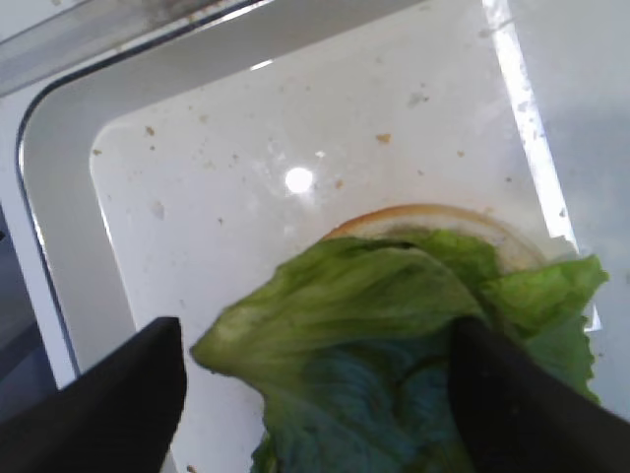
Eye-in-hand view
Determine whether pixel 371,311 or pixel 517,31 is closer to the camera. pixel 371,311
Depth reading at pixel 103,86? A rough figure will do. approx. 168mm
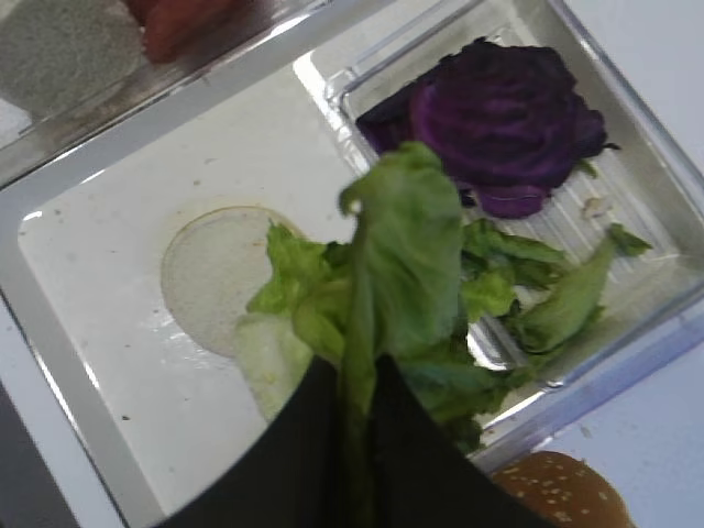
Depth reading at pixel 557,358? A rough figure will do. approx. 320mm
